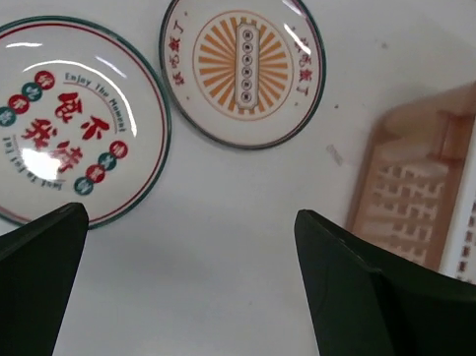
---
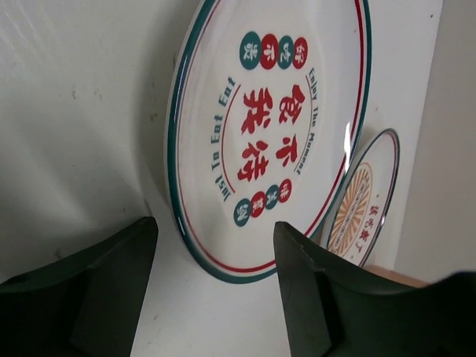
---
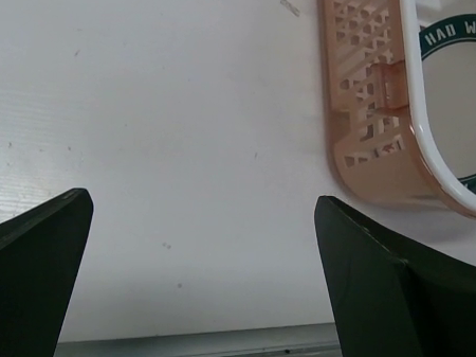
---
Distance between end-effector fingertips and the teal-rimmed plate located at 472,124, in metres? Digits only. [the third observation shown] 0.375
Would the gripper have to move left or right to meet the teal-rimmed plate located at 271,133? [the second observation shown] right
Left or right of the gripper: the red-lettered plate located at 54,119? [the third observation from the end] left
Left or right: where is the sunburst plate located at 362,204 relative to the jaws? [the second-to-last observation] right
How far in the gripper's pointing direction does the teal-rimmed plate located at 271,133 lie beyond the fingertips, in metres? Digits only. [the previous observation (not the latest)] 0.071
